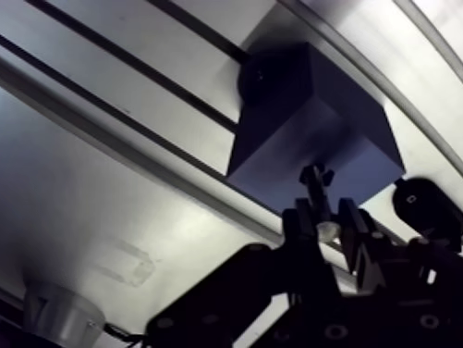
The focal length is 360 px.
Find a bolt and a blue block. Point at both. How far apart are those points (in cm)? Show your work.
Bolt: pixel (317, 182), depth: about 18.5 cm
Blue block: pixel (308, 120), depth: about 17.3 cm
Difference in the image plane: about 3.1 cm
Depth difference = 18.5 - 17.3 = 1.2 cm
Distance = sqrt(difference in the image plane^2 + depth difference^2) = sqrt(3.1^2 + 1.2^2) = 3.3 cm
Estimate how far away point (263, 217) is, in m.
0.333
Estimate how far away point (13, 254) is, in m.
0.419
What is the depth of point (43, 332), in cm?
41.9
